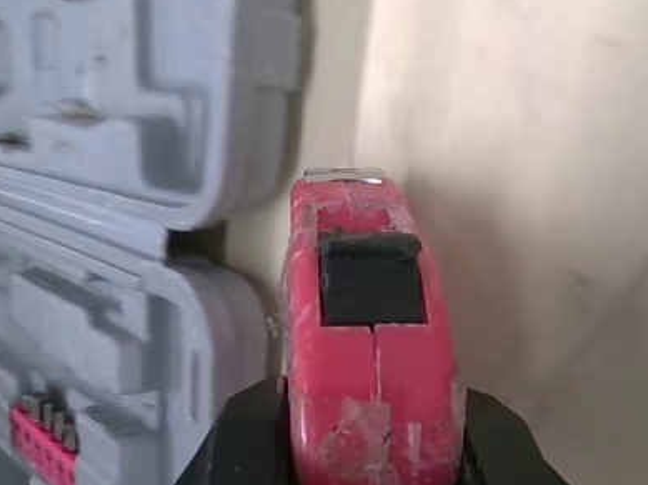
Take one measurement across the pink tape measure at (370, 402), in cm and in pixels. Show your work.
Actual size ≈ 1.8 cm
Edges: (288, 406), (460, 399)
Size in pixels = √((460 − 288)² + (406 − 399)²) = 172 px
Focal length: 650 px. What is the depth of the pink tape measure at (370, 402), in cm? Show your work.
Distance from the camera = focal length × actual size ÷ size in pixels = 650 × 1.8 ÷ 172 = 6.8 cm
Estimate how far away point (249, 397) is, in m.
0.083
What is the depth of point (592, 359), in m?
0.095
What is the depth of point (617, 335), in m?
0.092
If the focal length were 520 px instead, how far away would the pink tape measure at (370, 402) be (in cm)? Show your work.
Distance from the camera = focal length × actual size ÷ size in pixels = 520 × 1.8 ÷ 172 = 5.4 cm
